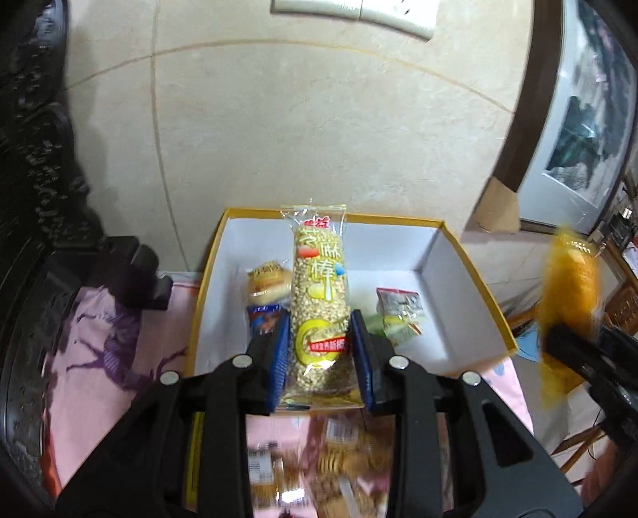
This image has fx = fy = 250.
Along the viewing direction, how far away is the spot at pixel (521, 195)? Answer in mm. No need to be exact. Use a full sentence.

The spot at pixel (521, 195) lies at roughly 293 mm from the camera.

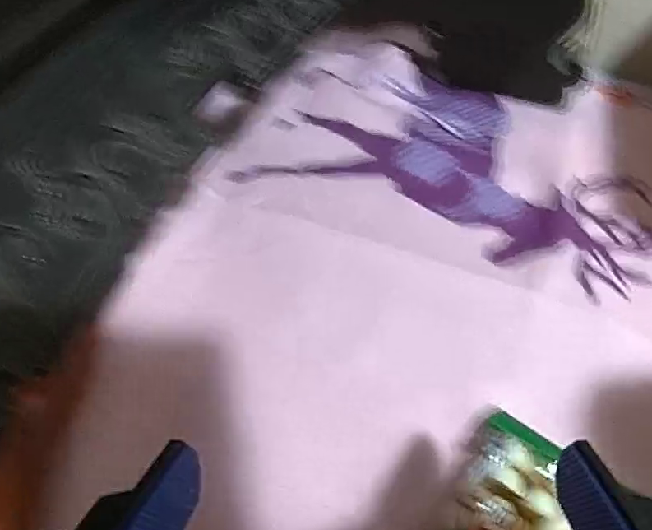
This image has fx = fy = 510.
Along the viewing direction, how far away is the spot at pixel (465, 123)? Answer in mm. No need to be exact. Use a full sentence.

The spot at pixel (465, 123) lies at roughly 288 mm from the camera.

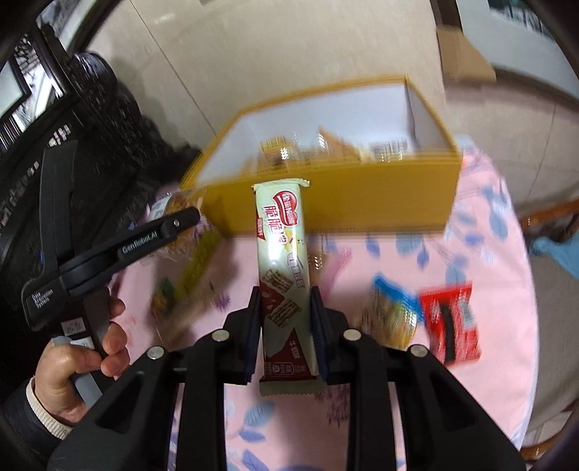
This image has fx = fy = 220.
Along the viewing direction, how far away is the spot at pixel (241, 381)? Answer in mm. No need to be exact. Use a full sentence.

The spot at pixel (241, 381) lies at roughly 65 mm from the camera.

